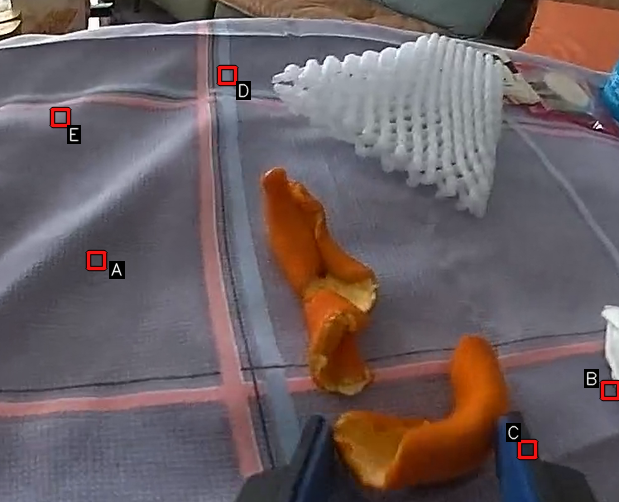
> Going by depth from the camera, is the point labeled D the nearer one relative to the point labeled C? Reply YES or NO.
NO
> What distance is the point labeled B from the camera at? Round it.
14 centimeters
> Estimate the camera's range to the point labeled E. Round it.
19 centimeters
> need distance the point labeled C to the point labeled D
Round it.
21 centimeters
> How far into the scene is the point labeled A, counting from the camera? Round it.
15 centimeters
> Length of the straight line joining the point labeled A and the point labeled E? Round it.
9 centimeters
